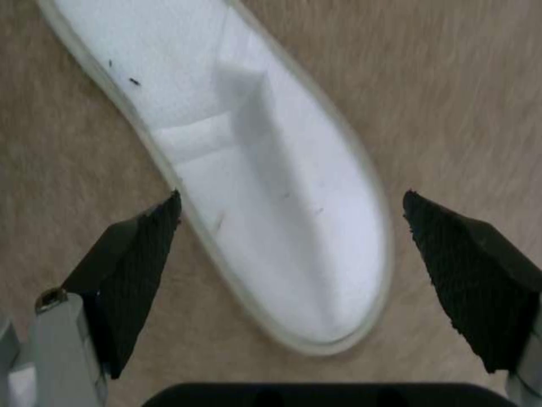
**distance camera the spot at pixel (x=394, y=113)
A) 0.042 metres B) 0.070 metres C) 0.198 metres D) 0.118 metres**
C

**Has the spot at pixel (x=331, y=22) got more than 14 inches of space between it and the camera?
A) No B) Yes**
A

